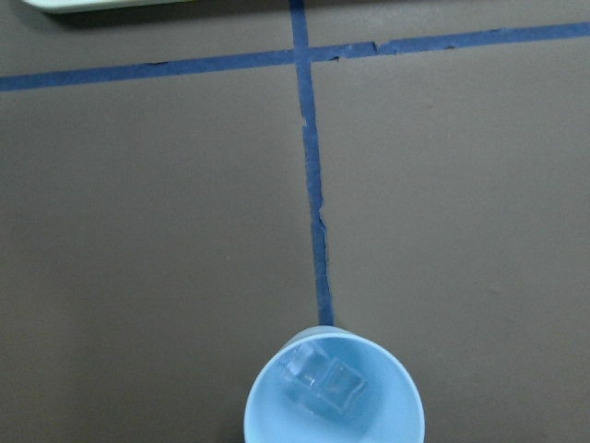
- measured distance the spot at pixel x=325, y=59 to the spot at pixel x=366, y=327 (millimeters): 175
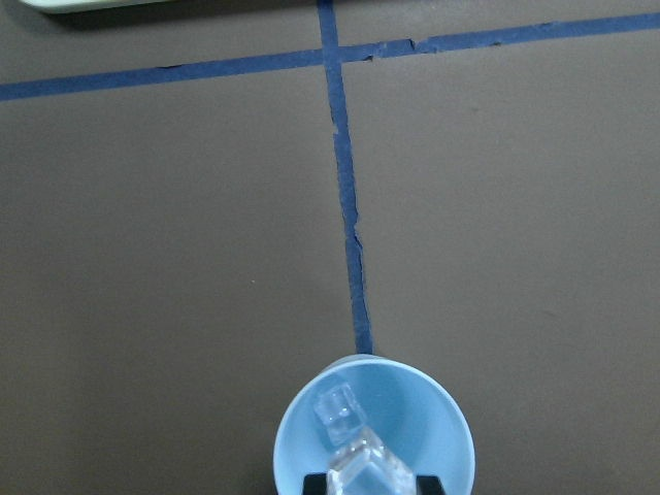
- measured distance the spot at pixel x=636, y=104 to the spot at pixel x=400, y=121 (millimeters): 139
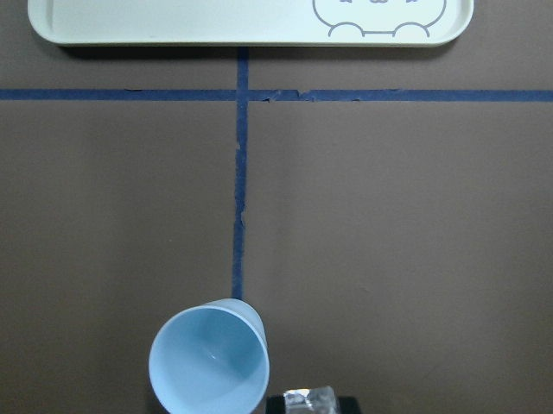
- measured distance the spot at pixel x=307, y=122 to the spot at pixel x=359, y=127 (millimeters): 45
